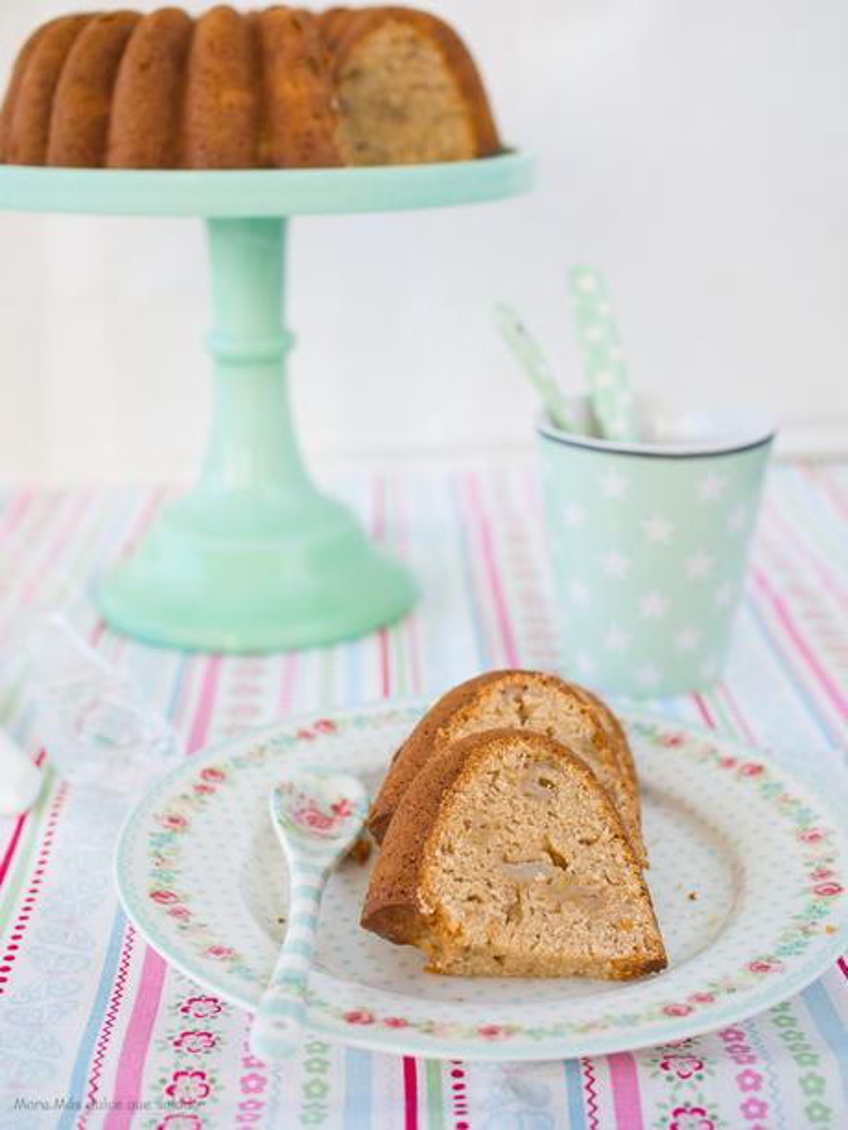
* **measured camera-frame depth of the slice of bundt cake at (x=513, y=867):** 23.5 inches
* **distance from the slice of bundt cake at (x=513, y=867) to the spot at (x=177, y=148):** 12.5 inches
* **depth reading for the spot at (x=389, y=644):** 34.1 inches
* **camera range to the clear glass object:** 30.5 inches
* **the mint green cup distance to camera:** 30.9 inches
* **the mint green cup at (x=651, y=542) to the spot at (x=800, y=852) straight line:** 7.0 inches
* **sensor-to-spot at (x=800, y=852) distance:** 24.8 inches
